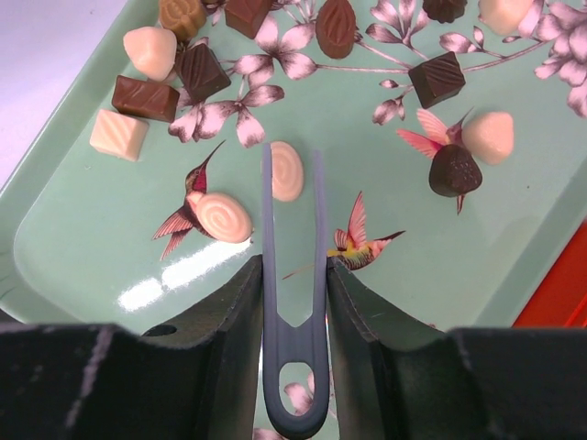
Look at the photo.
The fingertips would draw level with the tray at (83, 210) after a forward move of 6.8 cm.
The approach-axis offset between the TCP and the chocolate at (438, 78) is 12.3 cm.
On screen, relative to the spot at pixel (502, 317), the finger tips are higher.
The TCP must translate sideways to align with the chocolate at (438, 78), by 8.7 cm to the right.
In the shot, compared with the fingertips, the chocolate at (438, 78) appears higher.
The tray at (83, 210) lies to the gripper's left.
